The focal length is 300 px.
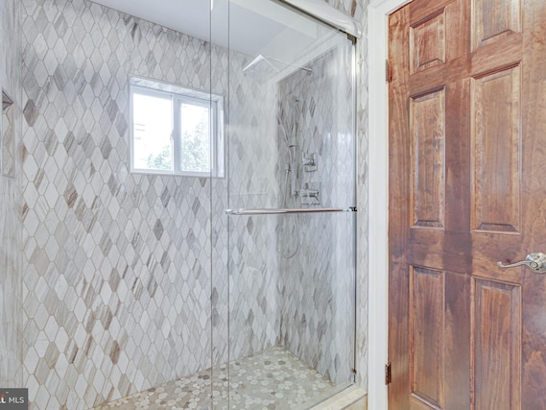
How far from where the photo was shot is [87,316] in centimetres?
191

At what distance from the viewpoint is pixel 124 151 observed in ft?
6.78

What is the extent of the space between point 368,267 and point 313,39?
1314 millimetres

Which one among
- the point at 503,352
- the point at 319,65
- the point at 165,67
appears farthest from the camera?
the point at 165,67

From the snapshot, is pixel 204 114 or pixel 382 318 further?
pixel 204 114

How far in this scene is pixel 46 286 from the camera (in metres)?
1.79

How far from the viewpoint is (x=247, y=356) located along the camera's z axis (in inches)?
63.3

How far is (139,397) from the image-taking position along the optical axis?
200 centimetres

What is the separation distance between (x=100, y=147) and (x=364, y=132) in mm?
1670

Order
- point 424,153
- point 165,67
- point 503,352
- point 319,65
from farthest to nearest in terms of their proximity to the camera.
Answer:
point 165,67
point 319,65
point 424,153
point 503,352

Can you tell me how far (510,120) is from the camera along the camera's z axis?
1.14 m

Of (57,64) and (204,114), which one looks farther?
(204,114)

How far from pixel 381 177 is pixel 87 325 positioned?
2.00 metres

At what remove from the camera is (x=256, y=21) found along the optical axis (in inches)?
60.3

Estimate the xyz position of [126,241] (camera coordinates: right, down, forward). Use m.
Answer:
(-1.01, 0.25, 2.07)

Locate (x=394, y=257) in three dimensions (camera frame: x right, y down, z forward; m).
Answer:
(0.62, 0.27, 1.56)

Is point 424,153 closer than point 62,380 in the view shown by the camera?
Yes

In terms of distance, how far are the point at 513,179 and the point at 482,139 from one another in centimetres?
19

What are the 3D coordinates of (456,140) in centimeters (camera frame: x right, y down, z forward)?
(78, -27, 129)

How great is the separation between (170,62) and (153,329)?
1.96m

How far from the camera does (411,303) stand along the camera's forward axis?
1484 millimetres

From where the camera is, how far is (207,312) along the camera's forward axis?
2.39 meters

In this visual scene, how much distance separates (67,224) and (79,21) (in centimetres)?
128
